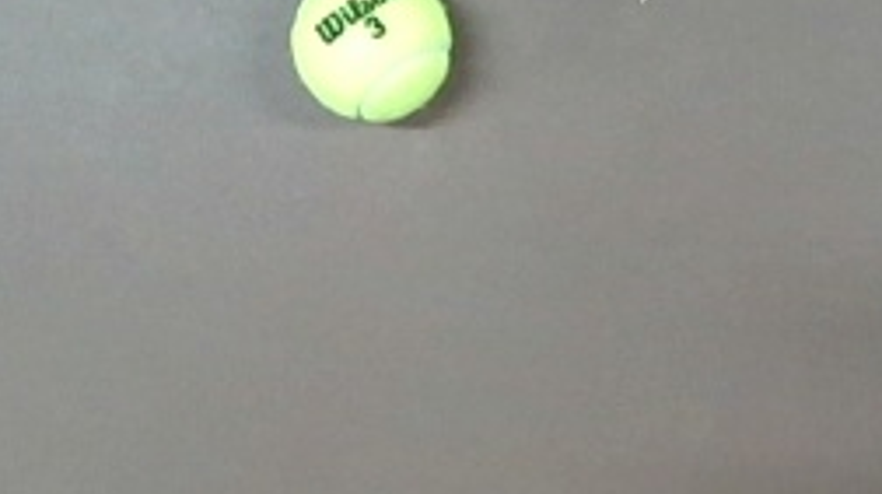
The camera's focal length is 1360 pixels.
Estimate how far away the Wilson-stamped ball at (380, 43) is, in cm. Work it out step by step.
Physical size ≈ 7.1 cm
Edges: (288, 43), (453, 43)
Size in the image = 453 - 288 = 165 px
Distance from the camera = focal length × physical size / size in the image = 1360 × 7.1 / 165 = 58.5 cm
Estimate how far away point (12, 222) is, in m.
0.644
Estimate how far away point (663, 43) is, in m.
0.624
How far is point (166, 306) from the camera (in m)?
0.649
